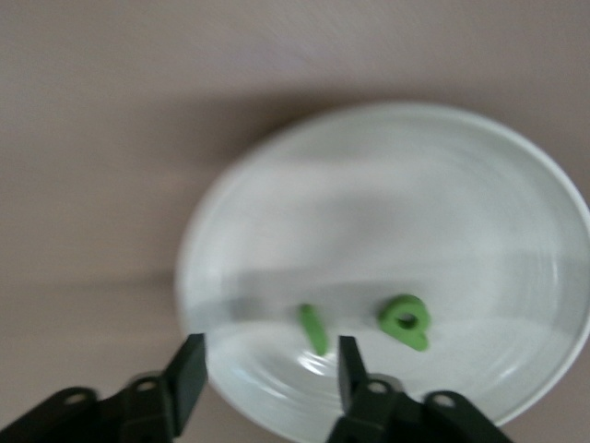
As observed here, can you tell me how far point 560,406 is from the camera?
21.9 cm

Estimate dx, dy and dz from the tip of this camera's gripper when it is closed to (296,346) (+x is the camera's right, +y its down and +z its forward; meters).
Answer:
(0.010, 0.013, 0.047)

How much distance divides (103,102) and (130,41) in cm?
3.2

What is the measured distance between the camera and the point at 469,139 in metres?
0.153

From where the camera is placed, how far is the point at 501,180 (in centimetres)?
16.3

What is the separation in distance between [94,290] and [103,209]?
5.6 centimetres

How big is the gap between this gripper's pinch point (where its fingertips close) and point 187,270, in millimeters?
56

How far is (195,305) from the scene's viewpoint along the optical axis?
18.2cm

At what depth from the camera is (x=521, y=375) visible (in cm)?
19.5

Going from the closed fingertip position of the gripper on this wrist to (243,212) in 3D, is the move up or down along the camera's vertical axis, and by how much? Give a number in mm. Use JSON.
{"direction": "up", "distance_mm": 65}

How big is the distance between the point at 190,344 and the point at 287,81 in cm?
12.2

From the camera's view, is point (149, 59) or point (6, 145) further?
point (6, 145)

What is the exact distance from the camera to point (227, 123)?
6.76 inches

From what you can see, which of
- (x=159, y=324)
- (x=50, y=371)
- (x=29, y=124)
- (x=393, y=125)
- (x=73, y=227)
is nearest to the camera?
(x=393, y=125)

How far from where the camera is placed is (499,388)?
0.657 ft

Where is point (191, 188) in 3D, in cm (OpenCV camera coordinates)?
(-5.5, -1.8, 18.6)

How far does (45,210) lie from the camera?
0.645 feet

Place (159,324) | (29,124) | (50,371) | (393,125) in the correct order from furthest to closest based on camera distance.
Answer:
(50,371), (159,324), (29,124), (393,125)

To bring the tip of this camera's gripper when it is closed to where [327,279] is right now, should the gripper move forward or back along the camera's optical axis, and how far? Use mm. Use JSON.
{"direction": "forward", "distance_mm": 31}

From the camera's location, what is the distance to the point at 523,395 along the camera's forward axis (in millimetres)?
195

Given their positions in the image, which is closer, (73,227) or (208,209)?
(208,209)

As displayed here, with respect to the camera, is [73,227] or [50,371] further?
[50,371]

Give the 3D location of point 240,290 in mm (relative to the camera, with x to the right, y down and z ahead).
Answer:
(-32, 37, 197)

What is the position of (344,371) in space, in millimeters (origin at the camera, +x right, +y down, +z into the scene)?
(17, 55, 131)

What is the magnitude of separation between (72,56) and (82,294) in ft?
0.442

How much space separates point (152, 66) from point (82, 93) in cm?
3.9

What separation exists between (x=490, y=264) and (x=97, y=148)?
0.211 metres
